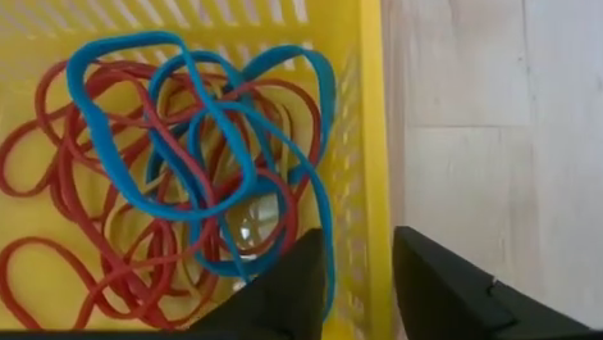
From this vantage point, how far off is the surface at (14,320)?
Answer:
It's roughly 150 millimetres from the lens.
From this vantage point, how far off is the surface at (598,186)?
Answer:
It's roughly 135 millimetres from the lens.
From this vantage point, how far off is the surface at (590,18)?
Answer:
It's roughly 146 millimetres from the lens.
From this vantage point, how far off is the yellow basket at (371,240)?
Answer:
It's roughly 86 millimetres from the lens.
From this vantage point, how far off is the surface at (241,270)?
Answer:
It's roughly 128 millimetres from the lens.
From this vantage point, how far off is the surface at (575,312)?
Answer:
It's roughly 130 millimetres from the lens.
